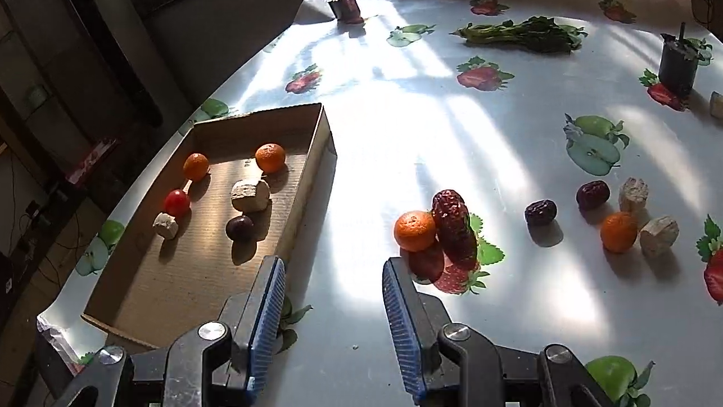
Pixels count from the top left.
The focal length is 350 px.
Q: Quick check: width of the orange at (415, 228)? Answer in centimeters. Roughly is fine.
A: Maybe 3 centimeters.
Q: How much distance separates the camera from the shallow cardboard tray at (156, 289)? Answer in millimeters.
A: It's 311 millimeters away.
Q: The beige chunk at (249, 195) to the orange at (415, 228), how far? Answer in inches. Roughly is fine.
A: It's about 6 inches.
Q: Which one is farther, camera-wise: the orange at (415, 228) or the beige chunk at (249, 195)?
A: the beige chunk
